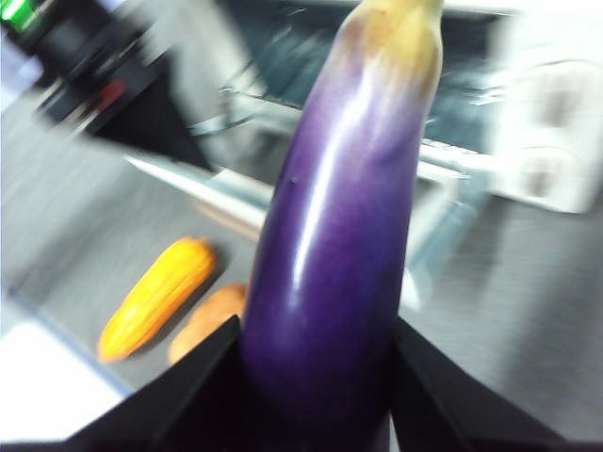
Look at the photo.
From where the picture was taken, the eggplant @ <344, 216> is about 87 mm away.
The depth of the surface at <237, 374> is 102 mm.
Of the pair the surface at <448, 334> and the surface at <309, 412>, the one farther out is the surface at <448, 334>.
